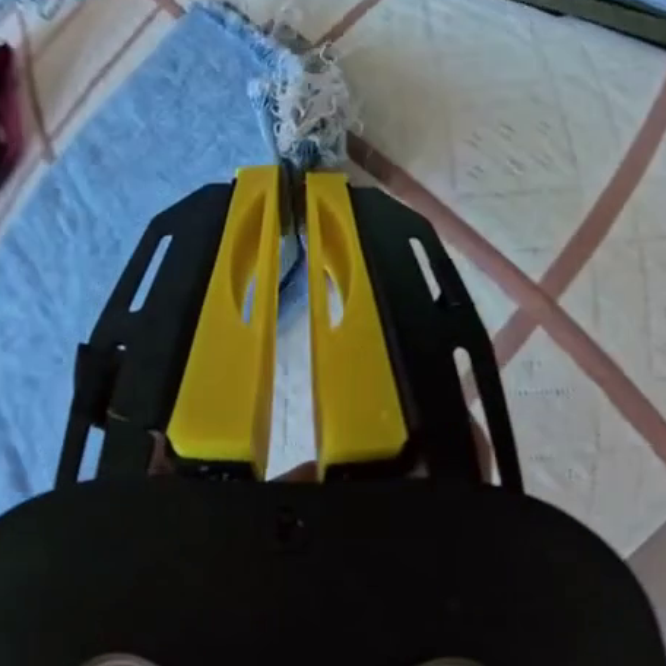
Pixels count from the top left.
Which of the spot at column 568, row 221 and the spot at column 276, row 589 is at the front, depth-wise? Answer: The spot at column 276, row 589 is the nearer one.
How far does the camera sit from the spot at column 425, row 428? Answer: 7.0cm from the camera.
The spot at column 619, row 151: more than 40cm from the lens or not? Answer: Nope.
